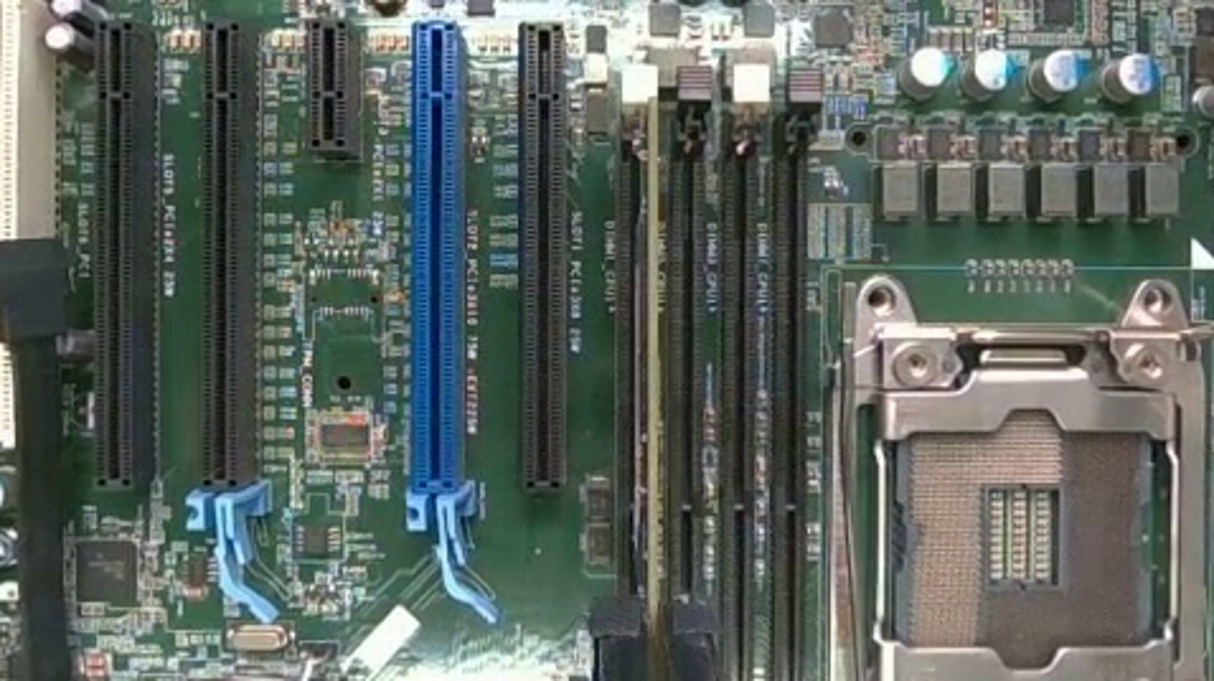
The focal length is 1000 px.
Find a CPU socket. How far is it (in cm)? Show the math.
Location: (1024, 463)
Edge pixels: (857, 536), (1208, 527)
Apparent size = √((1208 − 857)² + (536 − 527)²) = 351 px
Physical size ≈ 7.1 cm
Depth = focal length × physical size / apparent size = 1000 × 7.1 / 351 = 20.2 cm
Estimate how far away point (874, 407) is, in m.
0.198
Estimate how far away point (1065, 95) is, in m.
0.198
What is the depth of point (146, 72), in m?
0.195
